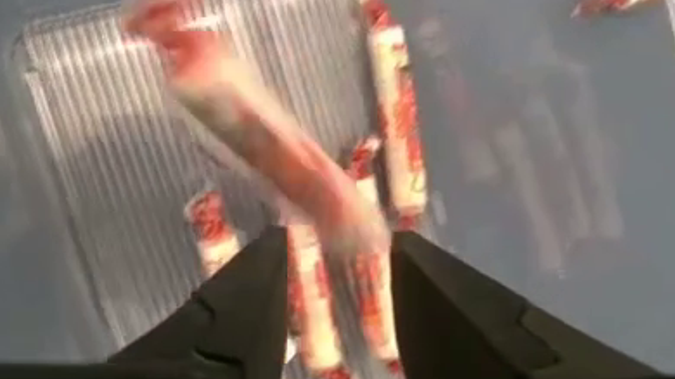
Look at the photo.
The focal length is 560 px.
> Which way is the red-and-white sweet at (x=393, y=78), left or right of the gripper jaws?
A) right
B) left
A)
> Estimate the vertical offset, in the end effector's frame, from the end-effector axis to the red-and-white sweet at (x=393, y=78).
Up 11 millimetres.
